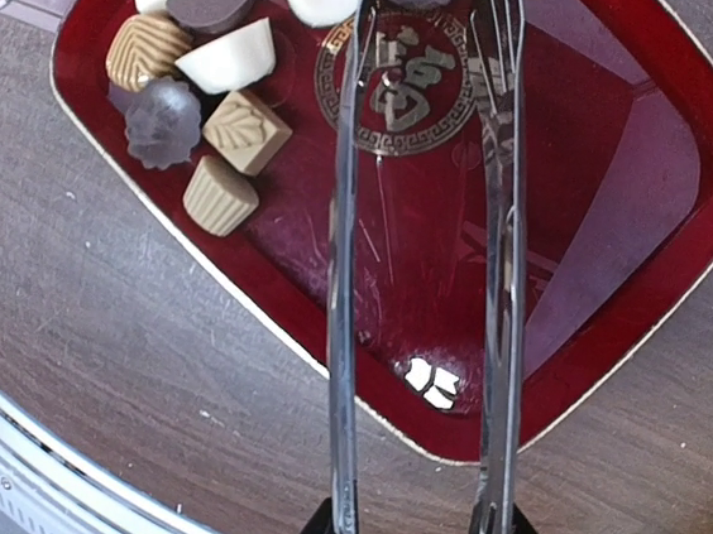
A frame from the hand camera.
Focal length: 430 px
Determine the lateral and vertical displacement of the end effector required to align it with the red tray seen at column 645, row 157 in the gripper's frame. 82 mm to the right / 76 mm up
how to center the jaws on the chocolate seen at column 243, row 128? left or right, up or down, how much 52 mm to the left / 84 mm up
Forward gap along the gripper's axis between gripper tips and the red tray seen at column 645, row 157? 79 mm
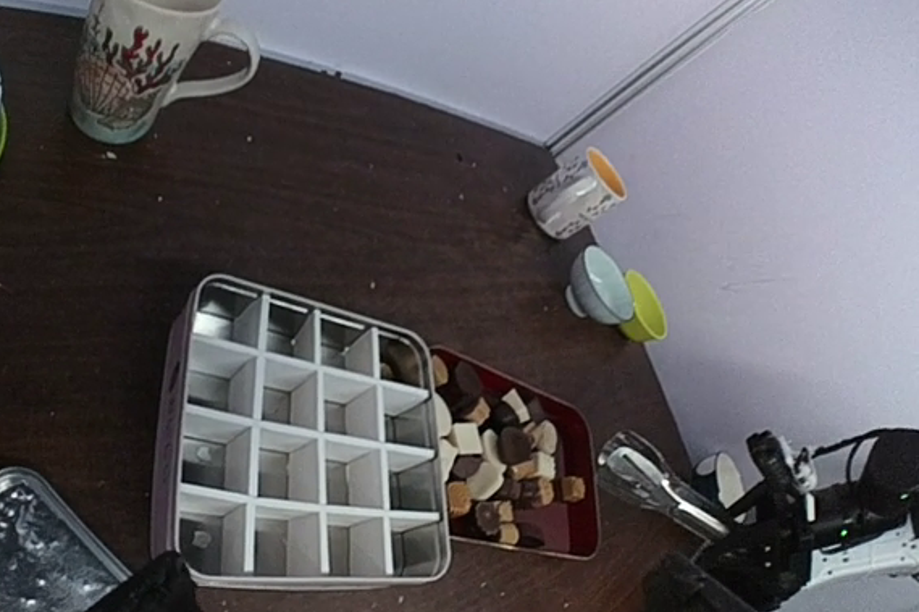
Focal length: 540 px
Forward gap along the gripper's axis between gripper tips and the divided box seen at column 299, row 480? 192 mm
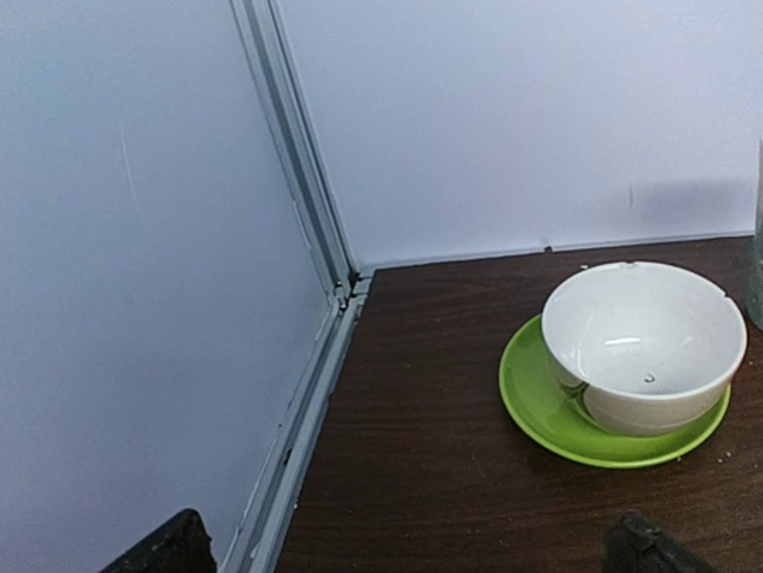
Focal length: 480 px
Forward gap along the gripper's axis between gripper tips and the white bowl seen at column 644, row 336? 185 mm
